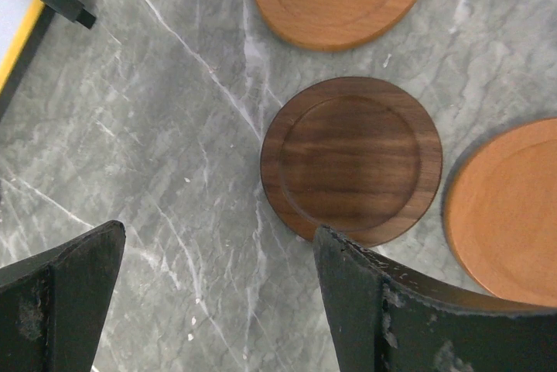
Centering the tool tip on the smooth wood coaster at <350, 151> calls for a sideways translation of three inches right.
